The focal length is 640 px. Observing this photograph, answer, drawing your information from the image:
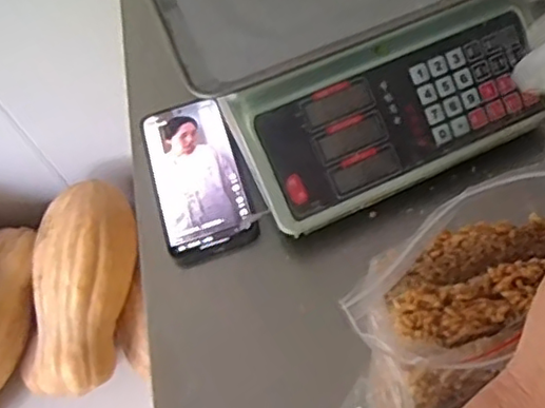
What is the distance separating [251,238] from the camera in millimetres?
569

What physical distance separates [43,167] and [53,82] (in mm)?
234

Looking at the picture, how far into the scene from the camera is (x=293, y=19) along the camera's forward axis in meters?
0.53

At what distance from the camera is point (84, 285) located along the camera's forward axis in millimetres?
1160

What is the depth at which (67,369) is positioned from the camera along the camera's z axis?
1.16 m

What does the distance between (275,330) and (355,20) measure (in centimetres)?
26.1

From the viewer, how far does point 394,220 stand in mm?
569

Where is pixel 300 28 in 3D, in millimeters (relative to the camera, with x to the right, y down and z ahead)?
(24, -144, 524)

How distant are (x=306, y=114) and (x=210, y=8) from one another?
121 mm

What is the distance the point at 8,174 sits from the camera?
125.7 centimetres

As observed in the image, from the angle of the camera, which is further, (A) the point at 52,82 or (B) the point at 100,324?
(B) the point at 100,324

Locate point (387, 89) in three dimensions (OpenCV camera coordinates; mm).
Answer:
(98, -98, 535)

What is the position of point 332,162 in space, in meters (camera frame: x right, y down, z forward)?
(0.051, -0.035, 0.536)

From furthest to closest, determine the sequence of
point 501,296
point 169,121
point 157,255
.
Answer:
point 169,121, point 157,255, point 501,296

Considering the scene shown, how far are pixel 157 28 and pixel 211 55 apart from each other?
5.6cm

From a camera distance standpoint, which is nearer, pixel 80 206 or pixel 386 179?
pixel 386 179

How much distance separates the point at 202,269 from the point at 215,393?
0.341 feet

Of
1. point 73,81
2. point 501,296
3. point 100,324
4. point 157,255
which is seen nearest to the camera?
point 501,296

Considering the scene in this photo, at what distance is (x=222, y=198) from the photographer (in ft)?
1.93

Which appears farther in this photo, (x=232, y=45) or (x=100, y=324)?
(x=100, y=324)

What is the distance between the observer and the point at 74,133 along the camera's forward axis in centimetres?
119.6

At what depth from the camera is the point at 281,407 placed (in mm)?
493

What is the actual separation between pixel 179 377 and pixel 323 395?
0.371ft
